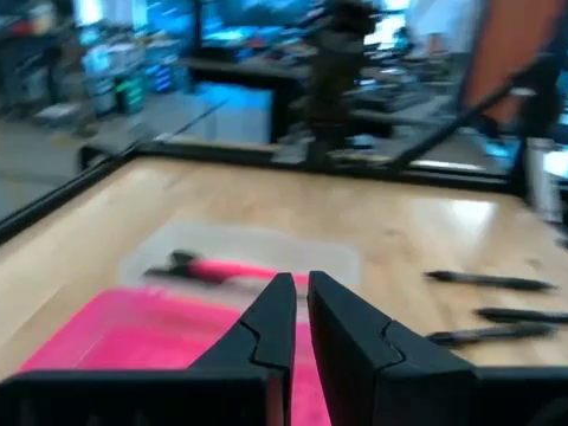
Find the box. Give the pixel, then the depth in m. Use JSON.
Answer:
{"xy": [236, 255], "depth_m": 0.432}

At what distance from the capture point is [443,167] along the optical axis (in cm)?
78.3

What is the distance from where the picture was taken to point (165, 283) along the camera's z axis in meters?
0.349

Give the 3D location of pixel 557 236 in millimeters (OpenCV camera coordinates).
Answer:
(395, 34, 572)

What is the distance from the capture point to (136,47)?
409.0cm

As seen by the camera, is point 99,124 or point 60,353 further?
point 99,124

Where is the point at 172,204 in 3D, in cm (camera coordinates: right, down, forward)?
(-16.8, -1.3, 56.3)

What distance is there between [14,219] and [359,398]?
0.521 meters

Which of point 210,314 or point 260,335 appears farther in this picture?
point 210,314

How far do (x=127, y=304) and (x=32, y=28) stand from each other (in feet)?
14.452

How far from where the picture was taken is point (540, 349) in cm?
34.8

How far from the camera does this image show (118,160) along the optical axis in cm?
69.1

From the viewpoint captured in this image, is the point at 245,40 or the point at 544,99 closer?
the point at 544,99

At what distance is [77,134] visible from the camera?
374.1 centimetres

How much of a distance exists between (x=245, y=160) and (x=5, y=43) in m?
4.108

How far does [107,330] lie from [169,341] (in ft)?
0.175

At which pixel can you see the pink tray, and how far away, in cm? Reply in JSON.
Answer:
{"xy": [135, 349], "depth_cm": 29.8}

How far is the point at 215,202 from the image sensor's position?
58.1cm

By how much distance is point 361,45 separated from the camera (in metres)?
0.513
